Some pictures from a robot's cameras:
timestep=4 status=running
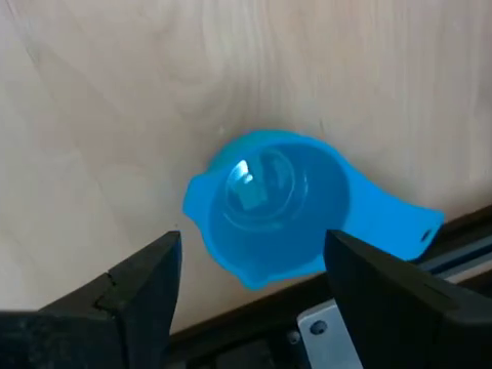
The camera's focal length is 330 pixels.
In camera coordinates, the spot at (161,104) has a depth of 13.7 centimeters.
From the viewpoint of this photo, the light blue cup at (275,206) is 16.7 centimeters away.
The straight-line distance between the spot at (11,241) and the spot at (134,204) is 5.8 centimeters.
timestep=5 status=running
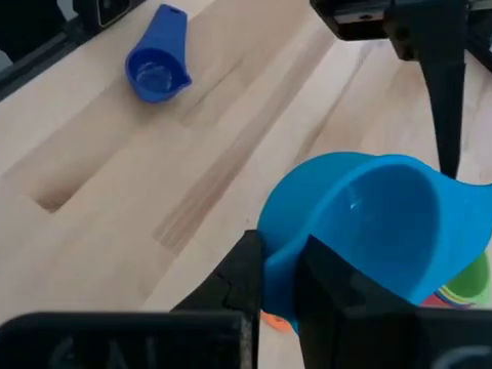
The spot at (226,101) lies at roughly 33.6 centimeters from the camera.
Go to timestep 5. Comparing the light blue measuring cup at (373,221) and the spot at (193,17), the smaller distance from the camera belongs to the light blue measuring cup at (373,221).
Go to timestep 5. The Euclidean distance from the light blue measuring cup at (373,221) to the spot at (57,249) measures 21.6 centimeters.
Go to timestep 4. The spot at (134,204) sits 15.1 centimeters from the camera.
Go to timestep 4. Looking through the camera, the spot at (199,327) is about 18.7 centimeters away.
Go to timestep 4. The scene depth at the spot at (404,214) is 16.0 centimeters.
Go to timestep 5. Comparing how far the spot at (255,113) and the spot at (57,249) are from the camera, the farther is the spot at (255,113).
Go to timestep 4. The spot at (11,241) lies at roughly 14.1 centimeters from the camera.
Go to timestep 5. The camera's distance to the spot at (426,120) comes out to 45.7 centimeters.
